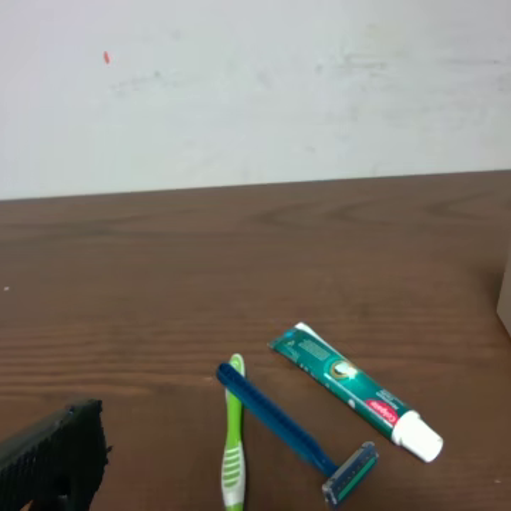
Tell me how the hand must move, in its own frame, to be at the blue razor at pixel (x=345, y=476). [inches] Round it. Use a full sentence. It needs 1 inch to the right, 6 inches down and 4 inches forward.
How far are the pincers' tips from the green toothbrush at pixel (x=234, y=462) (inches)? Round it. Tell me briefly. I'd put it at 7 inches.
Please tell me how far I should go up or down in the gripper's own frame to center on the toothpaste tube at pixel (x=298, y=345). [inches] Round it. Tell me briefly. It's 5 inches down in the gripper's frame.
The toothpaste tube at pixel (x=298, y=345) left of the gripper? yes
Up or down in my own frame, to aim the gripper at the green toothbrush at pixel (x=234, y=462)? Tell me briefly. Move down.
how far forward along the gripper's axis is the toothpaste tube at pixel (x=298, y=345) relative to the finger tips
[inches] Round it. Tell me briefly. I'd say 8 inches.
